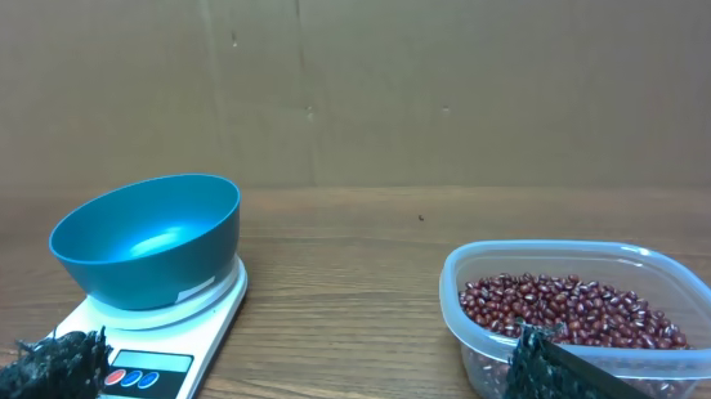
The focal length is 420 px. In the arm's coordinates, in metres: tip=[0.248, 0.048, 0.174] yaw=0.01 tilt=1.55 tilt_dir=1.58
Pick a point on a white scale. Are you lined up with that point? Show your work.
White scale: pixel (166, 339)
Going straight down, the gripper lands: below the image
Offset right in the image ≈ -0.136 m
Offset up in the image ≈ 0.187 m
Image right, in the arm's axes = (cos(yaw), sin(yaw)) = (cos(0.01), sin(0.01)) = (1.000, 0.010)
Image up, in the arm's axes = (-sin(yaw), cos(yaw)) = (-0.010, 1.000)
Move = offset right · image right + offset up · image up = -0.136 · (1.000, 0.010) + 0.187 · (-0.010, 1.000) = (-0.138, 0.186) m
Goal = tip + move = (0.248, 0.048) + (-0.138, 0.186) = (0.110, 0.234) m
Length of the move = √((-0.138)² + 0.186²) = 0.232 m
Lined up (within 0.02 m)? 0.232 ≥ 0.02, so no
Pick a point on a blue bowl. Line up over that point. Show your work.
Blue bowl: pixel (147, 220)
Going straight down, the gripper lands: below the image
Offset right in the image ≈ -0.189 m
Offset up in the image ≈ 0.321 m
Image right, in the arm's axes = (cos(yaw), sin(yaw)) = (cos(0.01), sin(0.01)) = (1.000, 0.010)
Image up, in the arm's axes = (-sin(yaw), cos(yaw)) = (-0.010, 1.000)
Move = offset right · image right + offset up · image up = -0.189 · (1.000, 0.010) + 0.321 · (-0.010, 1.000) = (-0.192, 0.319) m
Goal = tip + move = (0.248, 0.048) + (-0.192, 0.319) = (0.056, 0.367) m
Length of the move = √((-0.192)² + 0.319²) = 0.372 m
Lined up before the move (within 0.02 m)? 0.372 ≥ 0.02, so no
